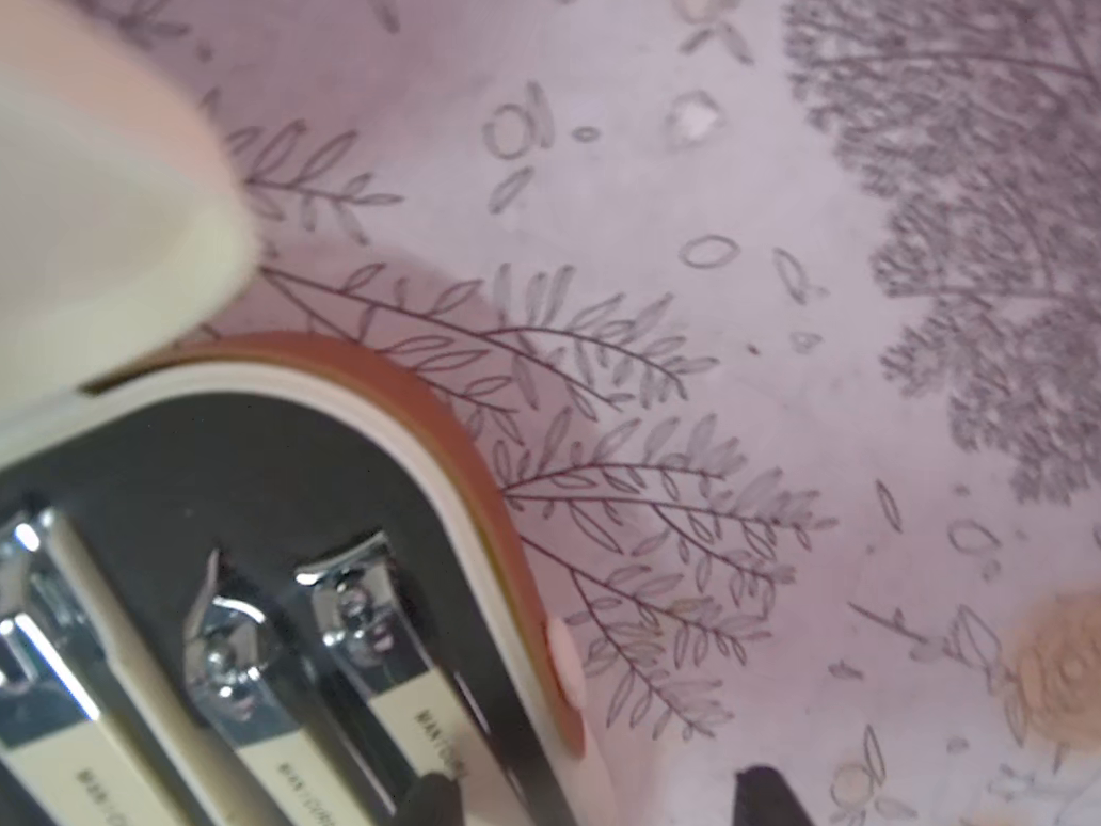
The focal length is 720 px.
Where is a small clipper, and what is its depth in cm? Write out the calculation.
Position in the image: (402, 684)
Opposite edges: (383, 726), (458, 687)
Apparent size = √((458 − 383)² + (726 − 687)²) = 85 px
Real size ≈ 1.2 cm
Distance from the camera = focal length × real size ÷ apparent size = 720 × 1.2 ÷ 85 = 10.2 cm
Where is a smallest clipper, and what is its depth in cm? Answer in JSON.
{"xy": [245, 684], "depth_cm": 9.5}
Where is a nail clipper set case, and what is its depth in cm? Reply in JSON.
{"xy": [61, 640], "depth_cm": 9.1}
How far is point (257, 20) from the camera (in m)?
0.088
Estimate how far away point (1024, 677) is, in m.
0.120
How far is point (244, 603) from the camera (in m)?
0.094
